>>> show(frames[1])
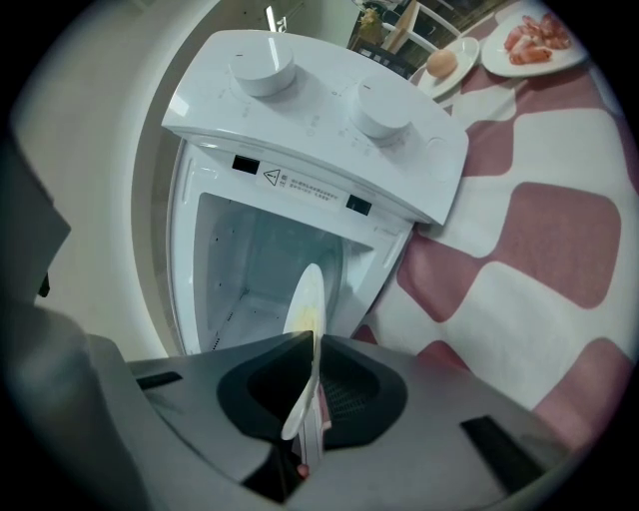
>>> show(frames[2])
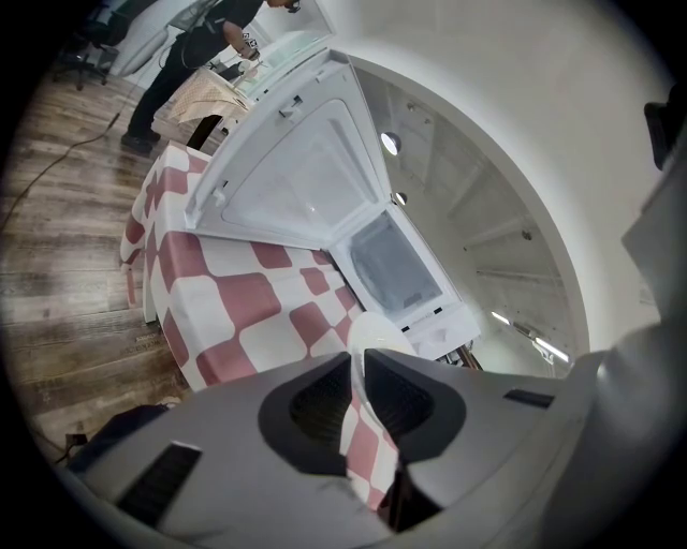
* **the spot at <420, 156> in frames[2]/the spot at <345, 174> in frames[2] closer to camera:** spot at <345, 174> in frames[2]
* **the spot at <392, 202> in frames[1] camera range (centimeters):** 10.2
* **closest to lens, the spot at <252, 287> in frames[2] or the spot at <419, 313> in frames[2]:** spot at <252, 287> in frames[2]
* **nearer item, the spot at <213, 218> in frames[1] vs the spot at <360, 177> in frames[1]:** spot at <360, 177> in frames[1]
